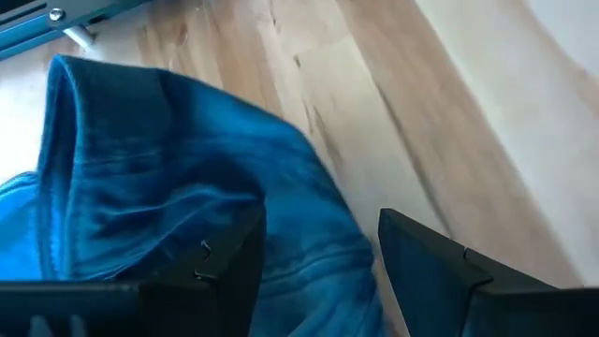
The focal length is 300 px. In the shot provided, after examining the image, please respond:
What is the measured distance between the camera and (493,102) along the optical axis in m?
0.155

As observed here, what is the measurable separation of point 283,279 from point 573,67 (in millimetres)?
179

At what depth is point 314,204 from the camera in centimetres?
14.5

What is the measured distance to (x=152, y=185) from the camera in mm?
133

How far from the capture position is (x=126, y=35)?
0.228m

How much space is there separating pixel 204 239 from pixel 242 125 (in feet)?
0.200

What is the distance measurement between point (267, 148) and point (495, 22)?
14.7 centimetres

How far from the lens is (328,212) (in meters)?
0.143

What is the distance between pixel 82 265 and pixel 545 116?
222mm

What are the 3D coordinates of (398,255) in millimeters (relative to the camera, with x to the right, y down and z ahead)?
(29, 25, 90)

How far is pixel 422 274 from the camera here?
7.7cm

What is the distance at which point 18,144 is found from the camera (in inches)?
8.32

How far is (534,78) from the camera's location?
0.508 feet

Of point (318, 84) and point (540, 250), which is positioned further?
point (318, 84)

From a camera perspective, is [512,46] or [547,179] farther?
[512,46]

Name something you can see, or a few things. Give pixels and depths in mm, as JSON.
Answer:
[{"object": "blue hat", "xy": [187, 206], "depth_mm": 151}]

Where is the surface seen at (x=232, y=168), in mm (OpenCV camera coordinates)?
(-34, -2, 151)

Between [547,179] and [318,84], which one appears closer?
[547,179]
